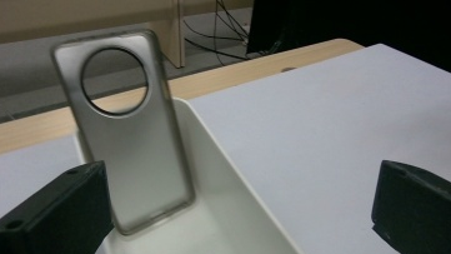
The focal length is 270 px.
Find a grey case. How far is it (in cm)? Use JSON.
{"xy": [133, 150], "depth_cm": 22.7}
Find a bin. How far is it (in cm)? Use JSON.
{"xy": [236, 207], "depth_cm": 20.3}
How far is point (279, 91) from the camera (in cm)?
44.1
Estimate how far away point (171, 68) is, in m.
1.795
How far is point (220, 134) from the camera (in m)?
0.357
